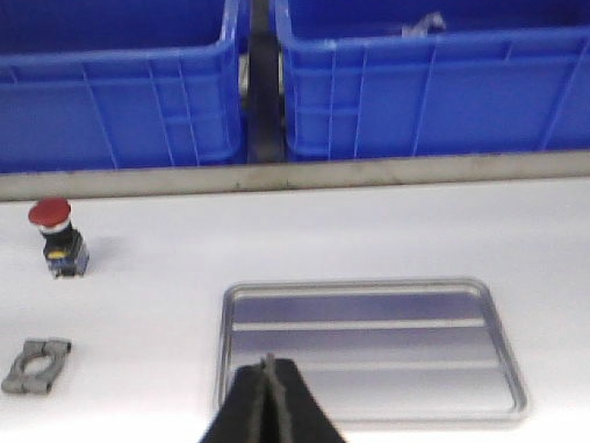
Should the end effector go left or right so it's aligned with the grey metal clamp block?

Easy: left.

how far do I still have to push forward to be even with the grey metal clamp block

Close to 11.7 inches.

